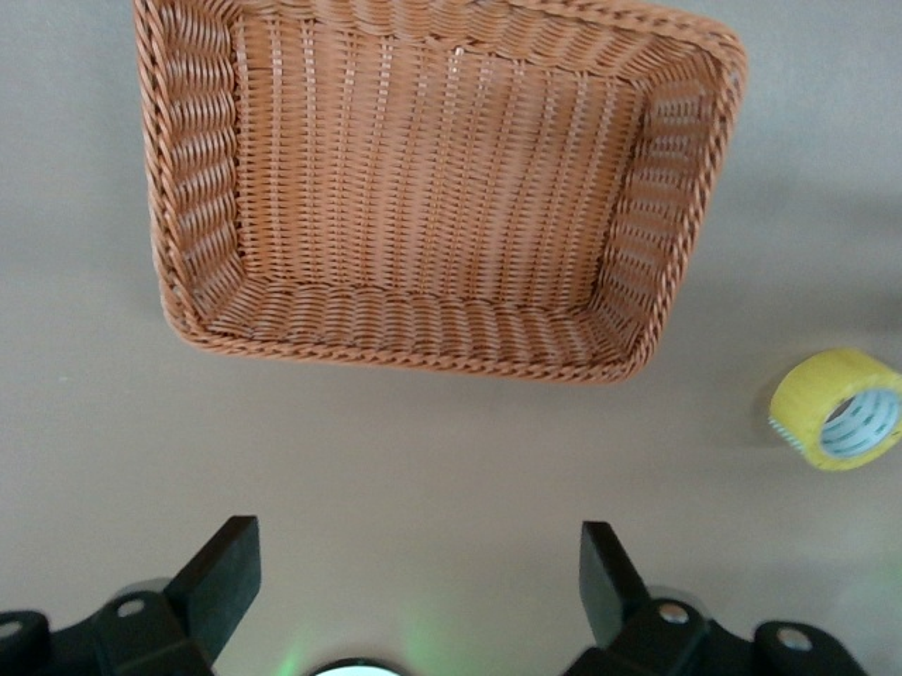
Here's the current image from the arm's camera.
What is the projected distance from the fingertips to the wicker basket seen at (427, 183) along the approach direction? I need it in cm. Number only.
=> 24
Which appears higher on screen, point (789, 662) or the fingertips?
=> the fingertips
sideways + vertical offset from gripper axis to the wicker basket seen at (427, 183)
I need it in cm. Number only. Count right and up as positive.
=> (-1, 16)
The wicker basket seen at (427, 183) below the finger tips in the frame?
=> no
